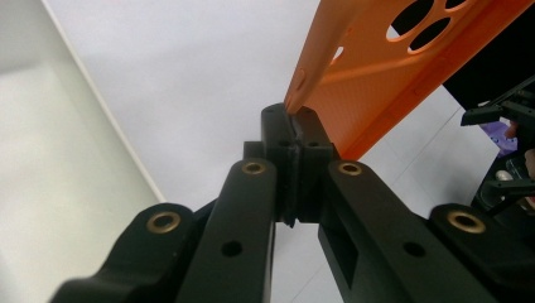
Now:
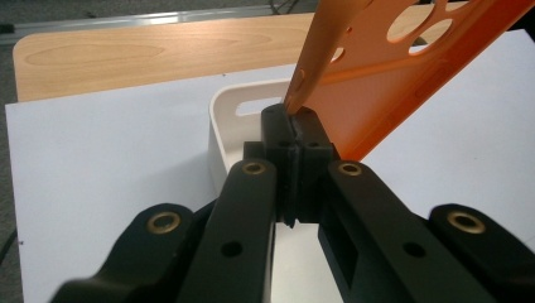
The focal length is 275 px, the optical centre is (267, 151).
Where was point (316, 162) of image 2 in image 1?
on the gripper
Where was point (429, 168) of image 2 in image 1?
[245, 80]
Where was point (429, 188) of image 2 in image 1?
[245, 99]
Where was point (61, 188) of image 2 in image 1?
out of view
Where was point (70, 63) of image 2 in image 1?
out of view
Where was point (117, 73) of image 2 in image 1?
out of view
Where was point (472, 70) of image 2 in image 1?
out of view
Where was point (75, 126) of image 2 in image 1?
out of view
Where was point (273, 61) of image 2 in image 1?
out of view
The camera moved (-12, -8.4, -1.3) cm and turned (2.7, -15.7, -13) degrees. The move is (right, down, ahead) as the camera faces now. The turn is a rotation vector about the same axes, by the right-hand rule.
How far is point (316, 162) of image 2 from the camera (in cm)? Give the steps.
Match in image 1: it moves with the camera, so can't triangulate
Estimated depth ≈ 8.7 cm
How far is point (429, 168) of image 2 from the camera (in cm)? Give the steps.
Match in image 1: (245, 80)
Lens distortion: small
Corrected for the turn = (245, 80) rotated by (-2.7, 15.7, 13) degrees = (336, 98)
Disparity in x = 336 - 429 = -93 px
Pixels from centre = 336 - 267 = 69 px
Depth = (focal length · move right - pixels from centre · move ahead) / disparity = (275 · (-12) - 69 · (-1.3)) / (-93) = (-3300 - (-89.7)) / (-93) = -3210.3 / (-93) = 34.5 cm
